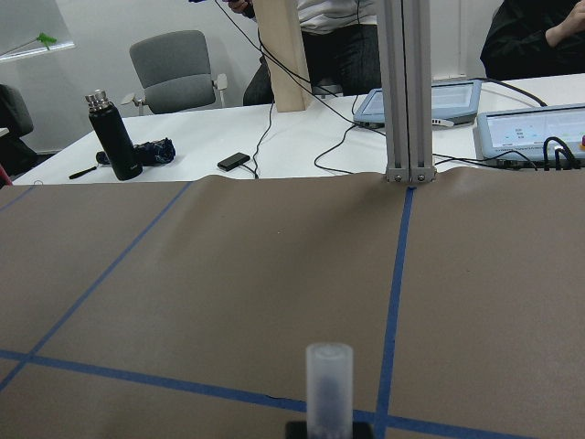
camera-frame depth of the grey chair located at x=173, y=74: 99.5in.
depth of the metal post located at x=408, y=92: 21.8in.
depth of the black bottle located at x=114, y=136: 41.8in.
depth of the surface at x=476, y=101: 39.8in.
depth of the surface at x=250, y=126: 50.1in.
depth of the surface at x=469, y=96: 41.3in.
